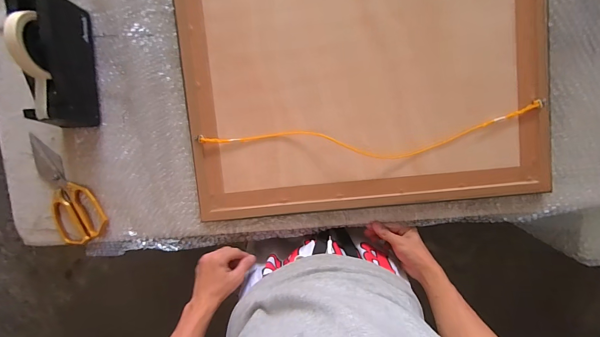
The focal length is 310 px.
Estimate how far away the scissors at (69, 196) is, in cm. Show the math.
Edge pixels: (32, 132), (77, 245)
Real size across the line of sight ≈ 23.1 cm
Size in the image = √((77 - 32)² + (245 - 132)²) = 122 px
Depth = focal length · real size / size in the image = 310 · 23.1 / 122 = 58.7 cm
